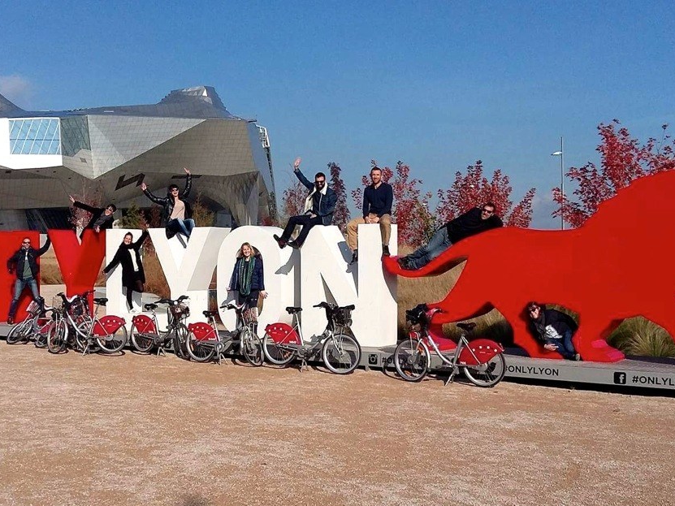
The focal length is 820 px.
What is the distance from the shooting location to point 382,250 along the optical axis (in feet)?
39.7

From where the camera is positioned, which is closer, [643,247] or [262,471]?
[262,471]

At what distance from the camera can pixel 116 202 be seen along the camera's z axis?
61.4 metres

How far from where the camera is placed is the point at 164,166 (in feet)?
181

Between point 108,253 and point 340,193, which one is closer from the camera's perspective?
point 108,253

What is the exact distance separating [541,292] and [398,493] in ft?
18.9

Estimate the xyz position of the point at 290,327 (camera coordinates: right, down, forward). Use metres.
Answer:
(-0.69, 1.09, 11.98)

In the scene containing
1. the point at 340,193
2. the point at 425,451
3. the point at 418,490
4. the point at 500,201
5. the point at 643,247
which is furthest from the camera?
the point at 340,193

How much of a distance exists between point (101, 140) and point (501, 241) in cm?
4642

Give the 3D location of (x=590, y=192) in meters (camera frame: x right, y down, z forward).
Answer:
(6.21, -1.50, 20.64)

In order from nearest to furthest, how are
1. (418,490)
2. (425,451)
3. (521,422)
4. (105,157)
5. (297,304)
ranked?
(418,490) → (425,451) → (521,422) → (297,304) → (105,157)

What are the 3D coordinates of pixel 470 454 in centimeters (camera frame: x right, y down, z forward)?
(110, 167, 691)

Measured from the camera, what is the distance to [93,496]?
5.59 meters

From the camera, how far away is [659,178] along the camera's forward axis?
10.2 metres

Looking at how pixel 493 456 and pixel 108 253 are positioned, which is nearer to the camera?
pixel 493 456

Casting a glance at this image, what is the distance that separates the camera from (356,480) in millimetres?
6074

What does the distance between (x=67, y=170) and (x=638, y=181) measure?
158 feet

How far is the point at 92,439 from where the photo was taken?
7265 millimetres

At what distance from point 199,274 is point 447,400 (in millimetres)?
6212

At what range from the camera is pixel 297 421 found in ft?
26.8

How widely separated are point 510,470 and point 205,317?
27.4 feet

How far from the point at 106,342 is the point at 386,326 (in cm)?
472

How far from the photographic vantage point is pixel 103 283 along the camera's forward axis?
27.8 meters
